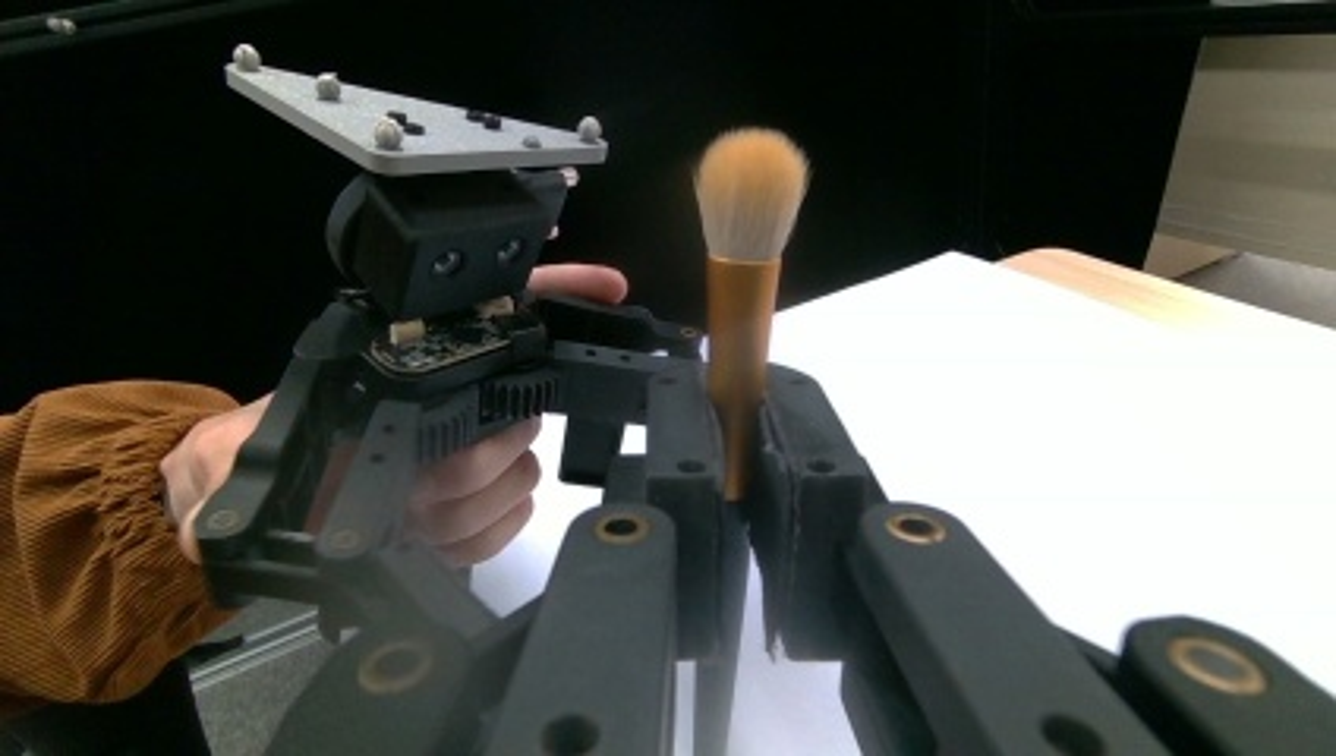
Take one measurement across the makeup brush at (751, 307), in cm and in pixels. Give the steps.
True size ≈ 4.4 cm
Edges: (751, 127), (751, 455)
Apparent size = 455 - 127 = 328 px
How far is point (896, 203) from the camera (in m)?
1.36
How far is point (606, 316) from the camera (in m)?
0.21
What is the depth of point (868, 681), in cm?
7.2
